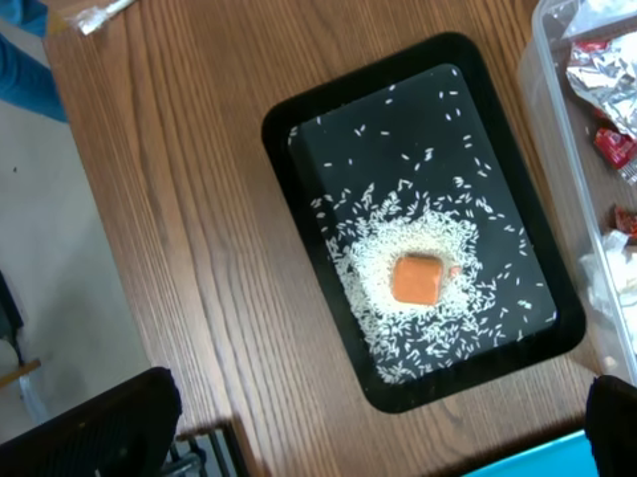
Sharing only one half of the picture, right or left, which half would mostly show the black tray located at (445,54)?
Right.
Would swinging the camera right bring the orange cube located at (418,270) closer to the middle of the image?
Yes.
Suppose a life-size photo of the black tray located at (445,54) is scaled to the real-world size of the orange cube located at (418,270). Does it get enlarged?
No.
